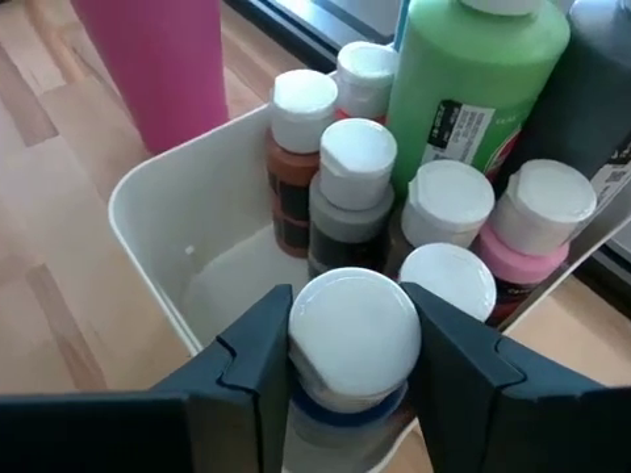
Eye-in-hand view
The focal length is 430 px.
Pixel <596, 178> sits 14.9cm from the camera.
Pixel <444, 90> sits 13.2cm from the camera.
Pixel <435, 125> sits 14.3cm from the camera.
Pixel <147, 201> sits 17.7cm from the camera.
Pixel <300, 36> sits 33.9cm from the camera.
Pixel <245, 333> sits 7.7cm from the camera.
